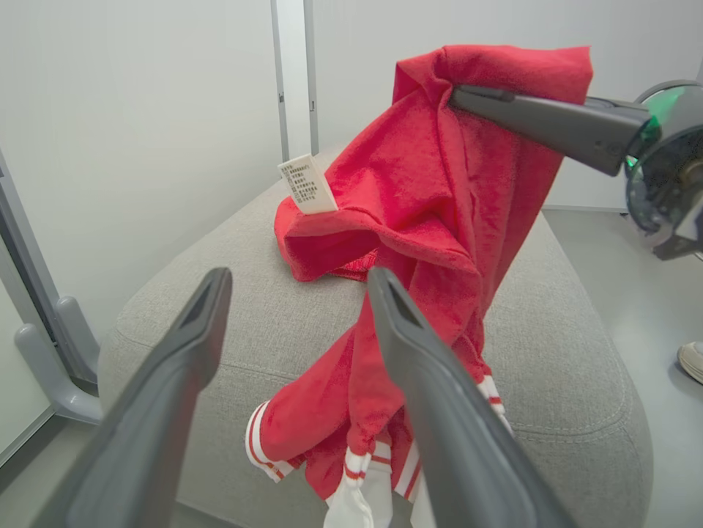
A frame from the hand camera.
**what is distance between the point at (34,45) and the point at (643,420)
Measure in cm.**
87.2

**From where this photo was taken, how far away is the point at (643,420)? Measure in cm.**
30.0

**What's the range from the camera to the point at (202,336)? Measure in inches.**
3.1

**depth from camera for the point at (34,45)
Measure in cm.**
47.2

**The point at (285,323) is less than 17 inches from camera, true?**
Yes.

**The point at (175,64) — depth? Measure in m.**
0.781

